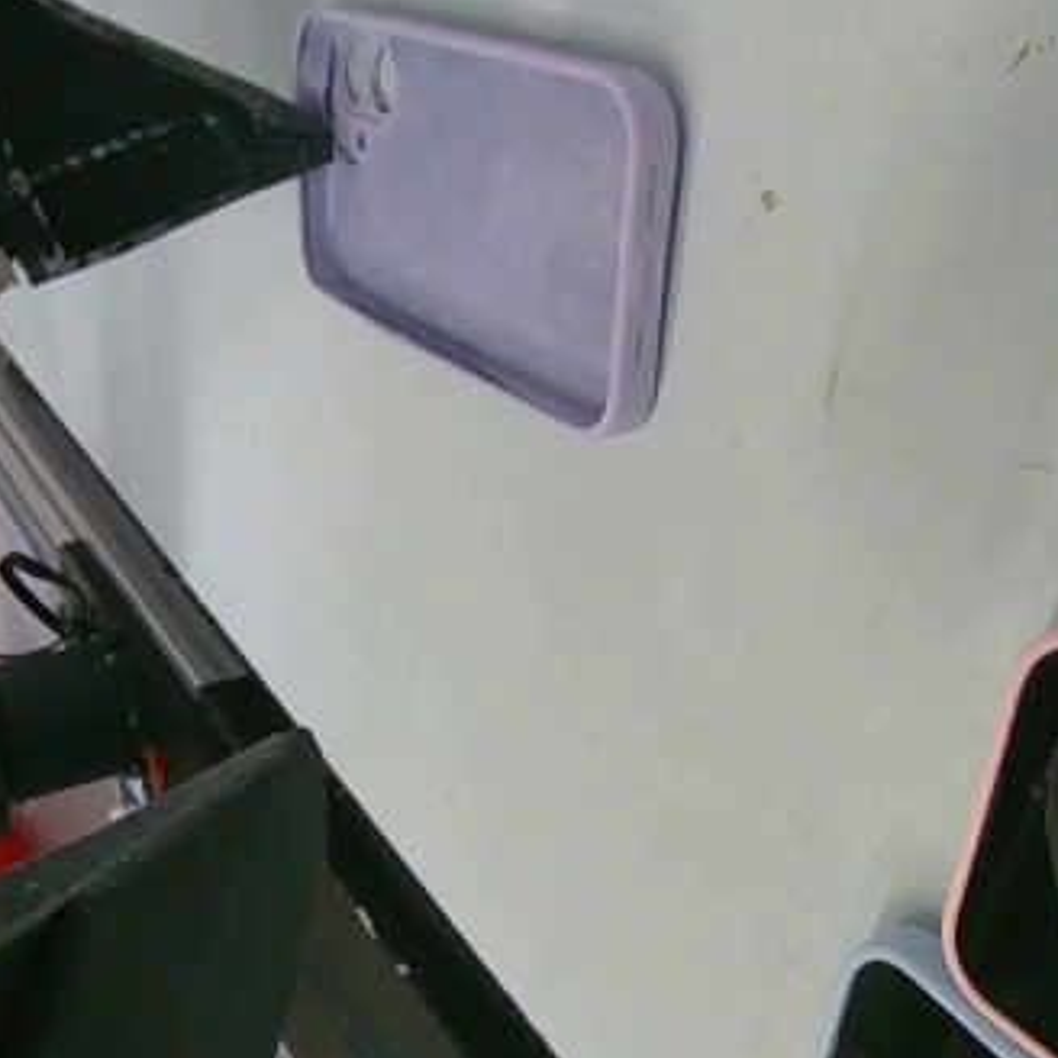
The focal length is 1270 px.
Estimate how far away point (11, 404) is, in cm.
69.2
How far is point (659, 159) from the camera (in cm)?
24.9
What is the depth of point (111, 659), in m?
0.564
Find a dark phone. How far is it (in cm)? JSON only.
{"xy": [1017, 959], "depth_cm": 20.7}
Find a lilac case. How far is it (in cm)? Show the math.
Position in the image: (495, 208)
Edges: (448, 357), (513, 44)
Apparent span = √((513 − 448)² + (357 − 44)²) = 320 px
Real span ≈ 8.0 cm
Depth = focal length × real span ÷ apparent span = 1270 × 8.0 ÷ 320 = 31.8 cm
